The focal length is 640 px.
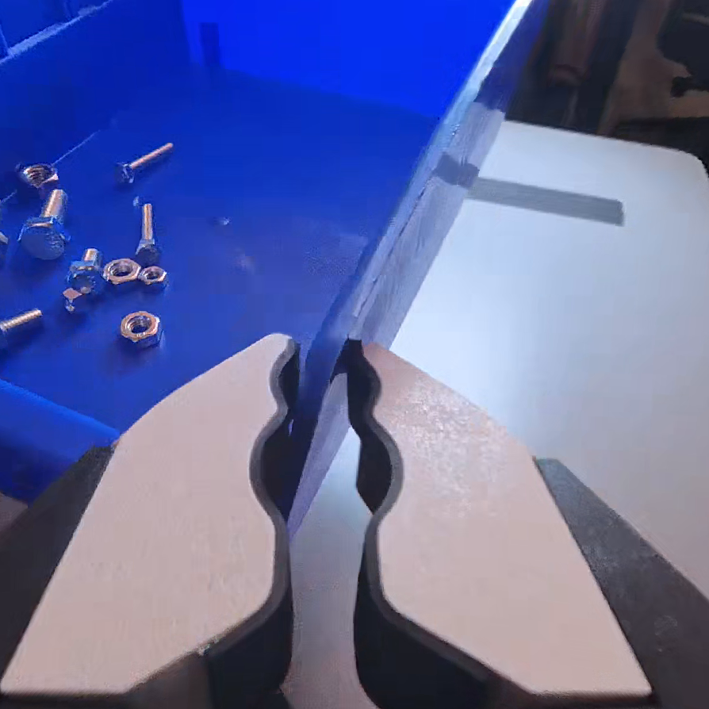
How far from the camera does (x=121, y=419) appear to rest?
0.21 meters

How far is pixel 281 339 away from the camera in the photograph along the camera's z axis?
0.12 metres

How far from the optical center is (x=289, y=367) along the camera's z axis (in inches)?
4.65

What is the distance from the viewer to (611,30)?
5.465ft

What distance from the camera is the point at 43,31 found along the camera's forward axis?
276mm

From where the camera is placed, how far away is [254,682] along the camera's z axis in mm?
70

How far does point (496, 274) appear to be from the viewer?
51.8cm

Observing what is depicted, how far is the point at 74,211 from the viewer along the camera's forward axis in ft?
0.90
